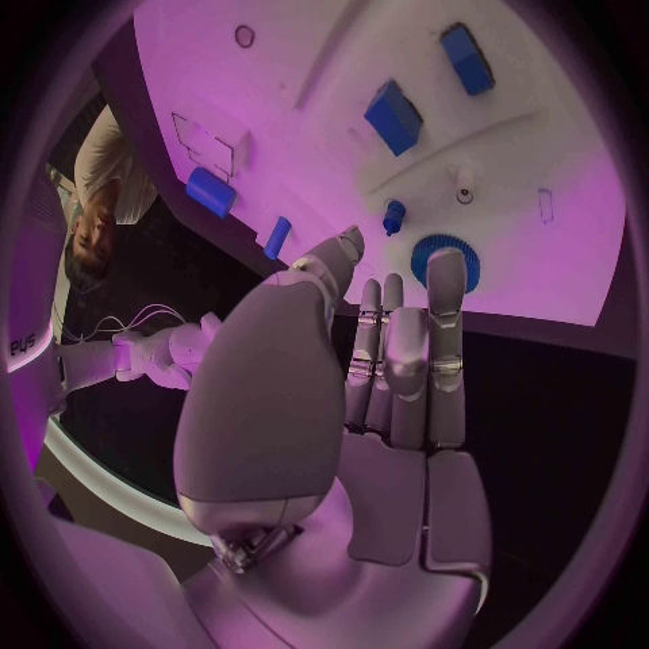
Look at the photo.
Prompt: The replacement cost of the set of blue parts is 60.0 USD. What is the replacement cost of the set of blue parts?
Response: 60.0 USD

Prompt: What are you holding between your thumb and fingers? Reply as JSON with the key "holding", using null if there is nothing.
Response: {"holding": null}

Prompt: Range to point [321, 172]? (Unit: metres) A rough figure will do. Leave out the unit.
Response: 0.12

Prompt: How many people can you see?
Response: One

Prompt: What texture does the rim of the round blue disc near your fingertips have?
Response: Ridged, with small teeth

